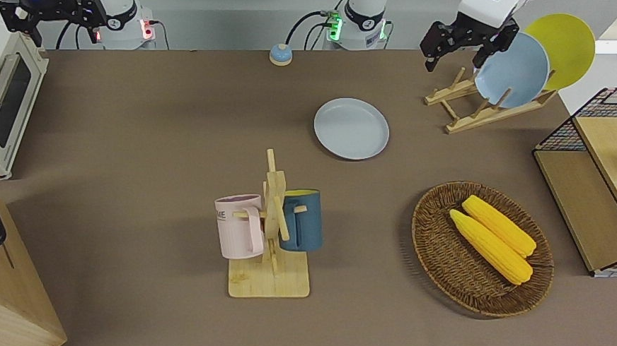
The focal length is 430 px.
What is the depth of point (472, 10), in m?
0.619
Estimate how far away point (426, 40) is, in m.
0.752
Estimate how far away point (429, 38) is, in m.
0.743
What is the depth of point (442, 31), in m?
0.712
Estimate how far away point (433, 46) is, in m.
0.736
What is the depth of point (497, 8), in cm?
60.7
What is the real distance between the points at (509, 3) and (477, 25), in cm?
7.7
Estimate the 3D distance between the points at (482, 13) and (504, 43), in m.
0.180
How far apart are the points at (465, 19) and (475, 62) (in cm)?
14.6
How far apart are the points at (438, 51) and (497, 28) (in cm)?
9.8
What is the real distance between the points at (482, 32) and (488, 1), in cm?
8.6
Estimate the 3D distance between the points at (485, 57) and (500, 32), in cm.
5.6
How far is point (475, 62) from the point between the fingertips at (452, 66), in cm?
4.4
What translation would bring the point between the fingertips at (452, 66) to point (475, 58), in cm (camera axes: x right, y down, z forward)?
4.3, -1.4, -0.1
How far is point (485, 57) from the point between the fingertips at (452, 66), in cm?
5.5
